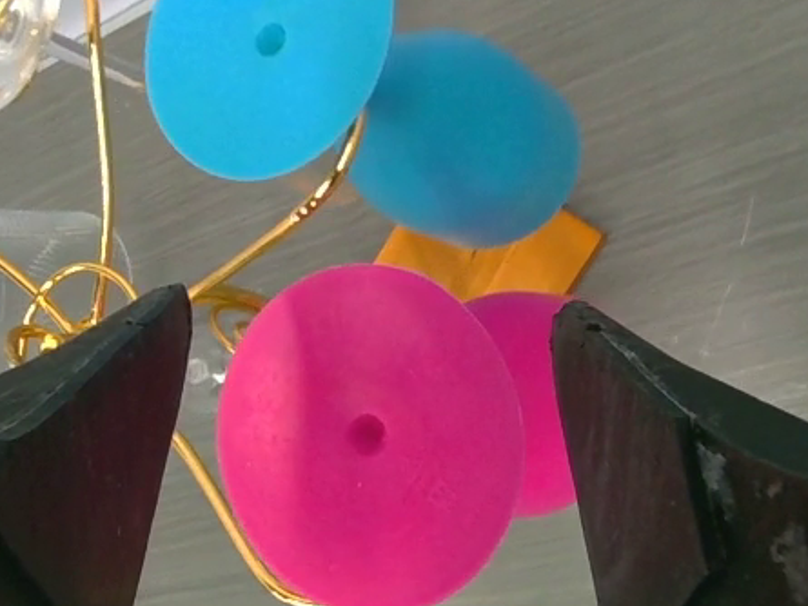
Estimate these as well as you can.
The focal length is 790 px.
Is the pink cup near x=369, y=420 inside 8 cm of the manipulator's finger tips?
yes
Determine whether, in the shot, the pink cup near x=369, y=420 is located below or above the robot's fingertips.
below
